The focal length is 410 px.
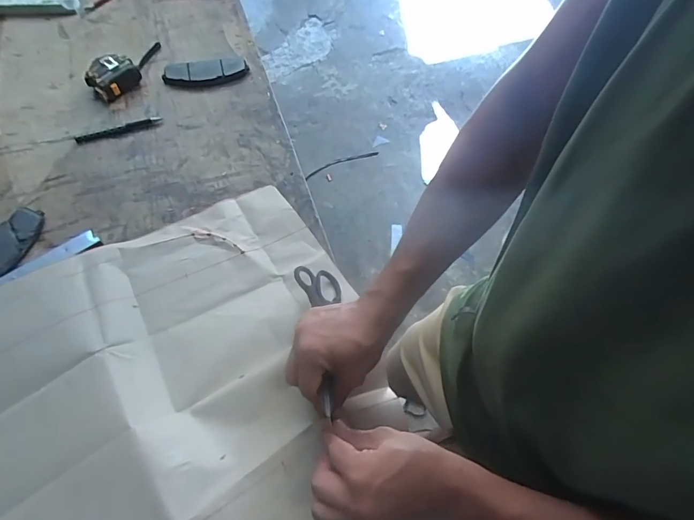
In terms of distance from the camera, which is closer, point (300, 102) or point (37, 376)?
point (37, 376)

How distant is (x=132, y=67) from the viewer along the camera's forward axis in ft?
2.362

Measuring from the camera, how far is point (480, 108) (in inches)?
14.49

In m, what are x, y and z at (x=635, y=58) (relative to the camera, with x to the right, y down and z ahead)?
(0.142, -0.099, 0.201)

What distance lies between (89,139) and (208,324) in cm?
40.6

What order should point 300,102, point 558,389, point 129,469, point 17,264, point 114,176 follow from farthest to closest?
point 300,102
point 114,176
point 17,264
point 129,469
point 558,389

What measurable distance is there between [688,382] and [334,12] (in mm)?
2670

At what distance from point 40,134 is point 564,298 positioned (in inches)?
31.69

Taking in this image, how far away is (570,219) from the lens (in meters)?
0.249

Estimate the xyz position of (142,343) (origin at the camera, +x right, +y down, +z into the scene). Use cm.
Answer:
(-24.4, 10.0, 48.9)

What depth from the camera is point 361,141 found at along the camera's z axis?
6.247 feet

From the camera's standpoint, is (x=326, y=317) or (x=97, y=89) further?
(x=97, y=89)

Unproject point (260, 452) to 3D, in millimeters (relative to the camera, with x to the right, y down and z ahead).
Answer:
(-89, 199, 423)

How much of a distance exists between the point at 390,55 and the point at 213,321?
2074 millimetres

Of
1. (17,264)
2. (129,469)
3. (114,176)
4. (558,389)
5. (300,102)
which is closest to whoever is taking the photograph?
(558,389)

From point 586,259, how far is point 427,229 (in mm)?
175

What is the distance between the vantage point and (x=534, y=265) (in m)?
0.289

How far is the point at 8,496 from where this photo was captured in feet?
1.361

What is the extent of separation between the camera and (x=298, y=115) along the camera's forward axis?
1.977m

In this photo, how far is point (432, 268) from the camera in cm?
40.5

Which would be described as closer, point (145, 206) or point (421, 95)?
point (145, 206)

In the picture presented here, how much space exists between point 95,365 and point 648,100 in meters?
0.535

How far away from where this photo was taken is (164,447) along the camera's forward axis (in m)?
0.417
